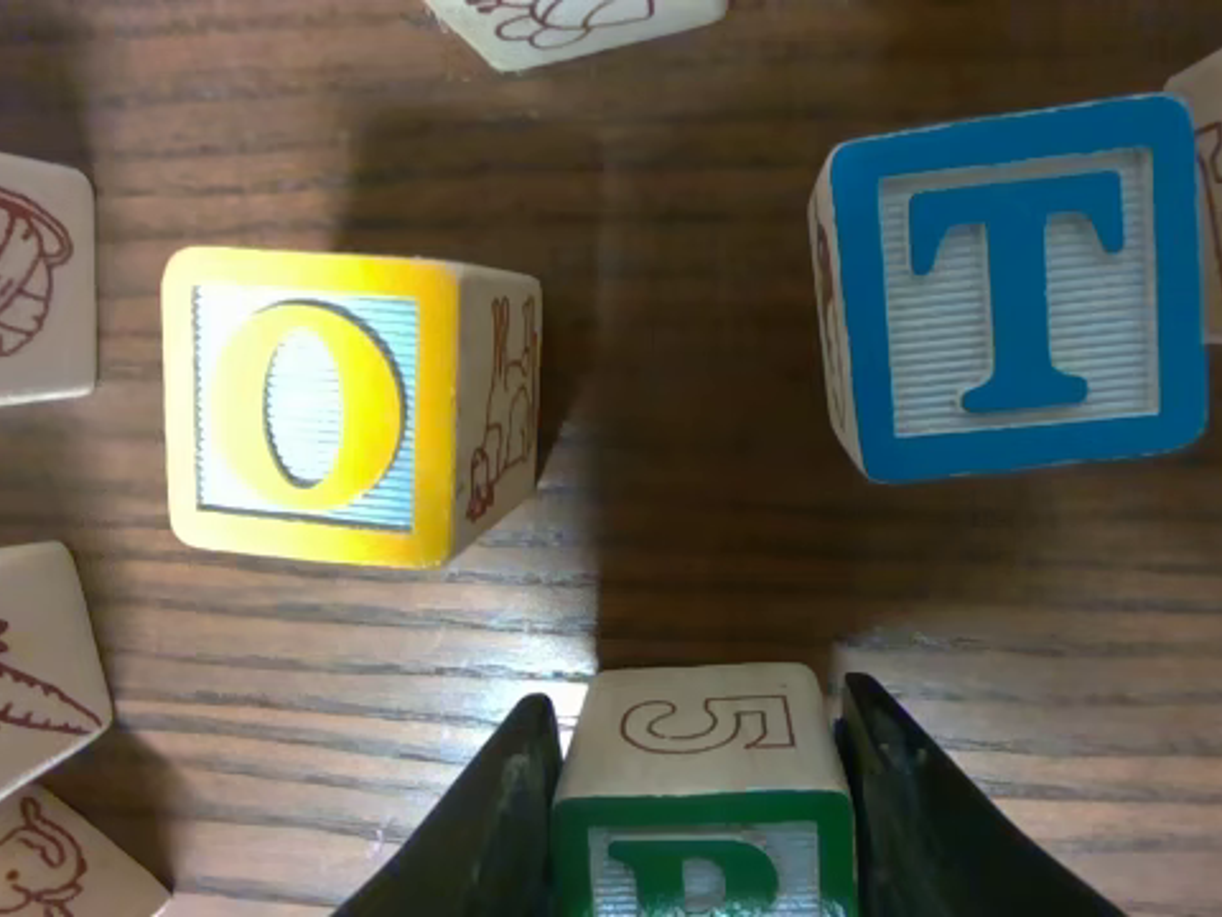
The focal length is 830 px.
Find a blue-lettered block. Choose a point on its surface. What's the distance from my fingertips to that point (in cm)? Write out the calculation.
Where the fingertips would meet: at (674, 758), depth ~ 9.5 cm
Blue-lettered block: at (1004, 227), depth ~ 7.0 cm
Forward = object depth - fingertip depth = 7.0 - 9.5 = -2.5 cm
Right of the fingertips ~ 2.8 cm
Down from the fingertips ~ -5.4 cm
Straight-line distance = sqrt(forward**2 + right**2 + down**2) = sqrt((-2.5)**2 + 2.8**2 + (-5.4)**2) = 6.6 cm
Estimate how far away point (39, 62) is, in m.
0.106
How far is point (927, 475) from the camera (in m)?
0.074
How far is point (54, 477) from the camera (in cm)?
11.6
